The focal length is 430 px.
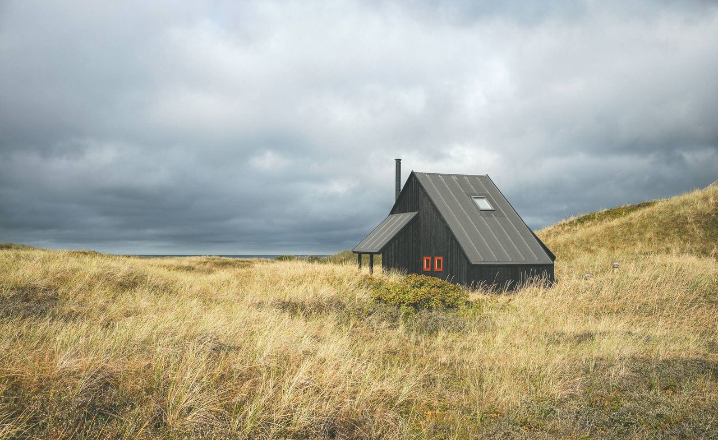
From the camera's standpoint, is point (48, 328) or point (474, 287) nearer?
point (48, 328)

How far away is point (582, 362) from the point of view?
8.52 metres

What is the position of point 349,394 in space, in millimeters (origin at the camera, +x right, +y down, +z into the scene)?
(-134, 2381, 5816)

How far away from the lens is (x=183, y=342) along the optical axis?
6.91 m

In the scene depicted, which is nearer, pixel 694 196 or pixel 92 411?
pixel 92 411

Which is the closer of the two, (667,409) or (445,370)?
(667,409)

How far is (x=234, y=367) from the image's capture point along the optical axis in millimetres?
6160

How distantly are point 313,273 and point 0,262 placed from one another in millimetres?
10425

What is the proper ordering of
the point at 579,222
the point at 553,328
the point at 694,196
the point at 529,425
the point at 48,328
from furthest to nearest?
the point at 579,222, the point at 694,196, the point at 553,328, the point at 48,328, the point at 529,425

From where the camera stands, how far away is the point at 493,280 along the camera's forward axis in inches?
765

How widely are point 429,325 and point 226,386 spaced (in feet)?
23.8

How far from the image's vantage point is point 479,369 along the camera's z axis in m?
7.81

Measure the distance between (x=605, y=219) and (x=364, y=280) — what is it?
30716 mm

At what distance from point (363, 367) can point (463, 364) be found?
2.26 m

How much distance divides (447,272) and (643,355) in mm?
11248

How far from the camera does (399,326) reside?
11531 millimetres

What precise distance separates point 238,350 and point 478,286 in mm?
14211

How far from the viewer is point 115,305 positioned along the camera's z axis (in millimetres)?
10039

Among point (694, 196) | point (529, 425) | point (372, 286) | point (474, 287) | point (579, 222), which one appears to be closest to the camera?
point (529, 425)

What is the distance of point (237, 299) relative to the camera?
1327 centimetres

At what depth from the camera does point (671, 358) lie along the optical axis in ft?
30.8

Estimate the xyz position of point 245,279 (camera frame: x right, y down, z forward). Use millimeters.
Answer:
(-4661, 2440, 17547)

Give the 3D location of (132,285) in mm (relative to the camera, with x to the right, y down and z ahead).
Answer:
(-7421, 2128, 13984)
